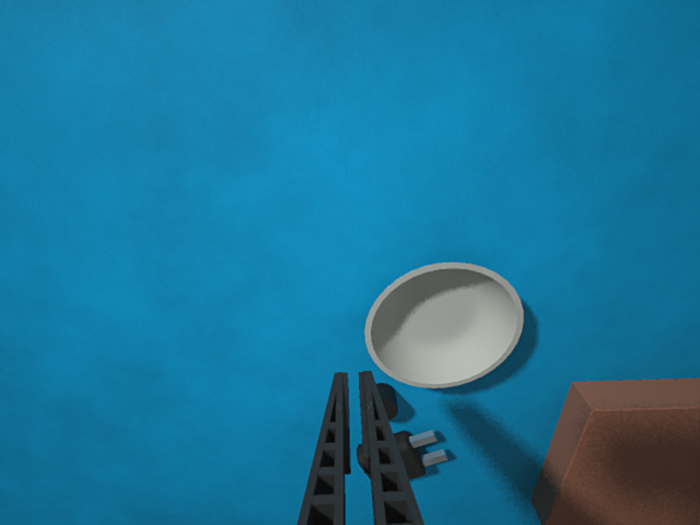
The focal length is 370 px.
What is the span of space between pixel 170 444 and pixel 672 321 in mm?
324

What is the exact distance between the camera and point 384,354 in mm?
196

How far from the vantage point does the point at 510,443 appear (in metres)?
0.255

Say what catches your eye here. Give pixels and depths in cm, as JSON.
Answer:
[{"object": "plug", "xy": [411, 453], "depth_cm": 23.7}, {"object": "bowl", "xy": [444, 325], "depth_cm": 20.1}, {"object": "cap", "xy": [388, 399], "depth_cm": 21.6}, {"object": "box", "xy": [623, 455], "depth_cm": 22.7}]

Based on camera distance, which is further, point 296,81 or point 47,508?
point 47,508

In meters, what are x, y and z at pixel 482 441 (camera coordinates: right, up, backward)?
(0.092, -0.124, -0.254)

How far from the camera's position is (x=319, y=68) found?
145 mm

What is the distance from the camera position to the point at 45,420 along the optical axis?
0.241 metres

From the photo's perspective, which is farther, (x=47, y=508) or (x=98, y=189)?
(x=47, y=508)

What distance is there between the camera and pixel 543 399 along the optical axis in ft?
0.770

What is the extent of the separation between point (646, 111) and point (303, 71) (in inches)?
5.66

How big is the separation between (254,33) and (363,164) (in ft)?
0.215

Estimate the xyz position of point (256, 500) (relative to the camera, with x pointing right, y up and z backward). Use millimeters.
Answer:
(-73, -186, -286)

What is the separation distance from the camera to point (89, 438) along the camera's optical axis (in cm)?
25.0

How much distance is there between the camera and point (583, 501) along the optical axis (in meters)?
0.250

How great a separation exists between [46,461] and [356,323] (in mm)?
252

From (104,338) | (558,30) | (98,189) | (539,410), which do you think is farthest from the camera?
(539,410)

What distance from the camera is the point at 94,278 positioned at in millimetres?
190
